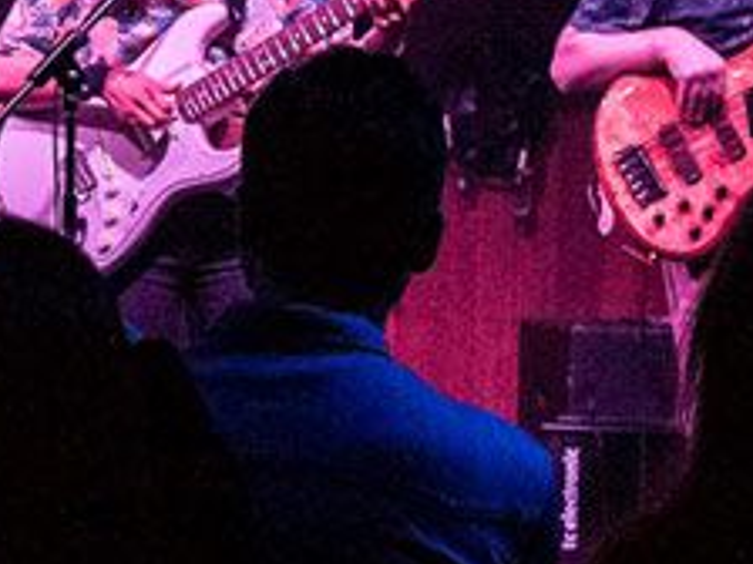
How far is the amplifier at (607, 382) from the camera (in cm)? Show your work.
Opposite edges: (517, 375), (678, 375)
Real size: about 39.2 cm
Size in pixels = 678 - 517 = 161 px
Focal length: about 2840 px
Depth = focal length * real size / size in pixels = 2840 * 39.2 / 161 = 691.5 cm
